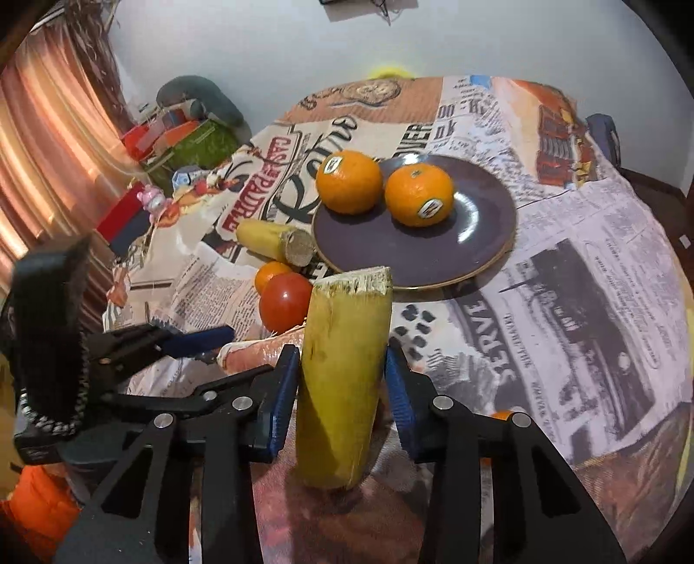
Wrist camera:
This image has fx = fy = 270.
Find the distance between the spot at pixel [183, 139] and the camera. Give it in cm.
The camera is 111.1 cm from the spot at pixel [183, 139].

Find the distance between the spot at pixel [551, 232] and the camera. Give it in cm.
Depth: 18.5 cm.

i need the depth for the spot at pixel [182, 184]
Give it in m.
Roughly 0.622 m.

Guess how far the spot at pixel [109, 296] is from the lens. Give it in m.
It's roughly 0.529 m from the lens.

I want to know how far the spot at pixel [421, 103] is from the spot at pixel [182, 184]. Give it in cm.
Estimated: 63.6 cm.

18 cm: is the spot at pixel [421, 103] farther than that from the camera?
yes

